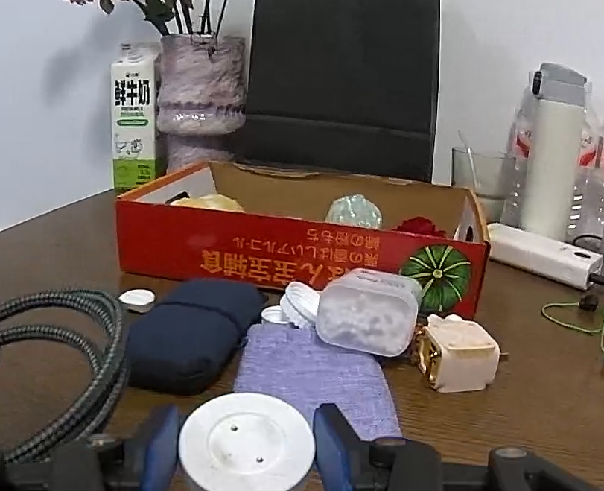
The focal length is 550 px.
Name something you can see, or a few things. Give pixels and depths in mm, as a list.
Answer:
- white disc (246, 452): 124 mm

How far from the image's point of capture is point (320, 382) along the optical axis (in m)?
0.34

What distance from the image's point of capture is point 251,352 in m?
0.37

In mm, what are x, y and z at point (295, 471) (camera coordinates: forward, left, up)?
(119, 1, -51)

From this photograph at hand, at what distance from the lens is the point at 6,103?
3.284 feet

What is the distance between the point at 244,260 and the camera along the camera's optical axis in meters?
0.47

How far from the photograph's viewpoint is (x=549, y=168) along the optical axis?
0.61m

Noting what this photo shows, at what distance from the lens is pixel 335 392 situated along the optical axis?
12.98 inches

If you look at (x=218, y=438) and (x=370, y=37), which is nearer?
(x=218, y=438)

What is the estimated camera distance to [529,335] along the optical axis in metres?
0.43

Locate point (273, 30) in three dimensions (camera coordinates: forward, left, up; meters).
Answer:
(0.710, 0.034, 0.291)

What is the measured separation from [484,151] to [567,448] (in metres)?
0.55

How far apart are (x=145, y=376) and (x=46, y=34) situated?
0.88 m

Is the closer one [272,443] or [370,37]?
[272,443]

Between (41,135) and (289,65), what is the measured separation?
22.36 inches

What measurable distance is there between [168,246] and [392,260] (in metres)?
0.20

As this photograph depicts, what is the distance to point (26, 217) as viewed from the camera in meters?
1.06

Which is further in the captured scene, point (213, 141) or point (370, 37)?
point (213, 141)
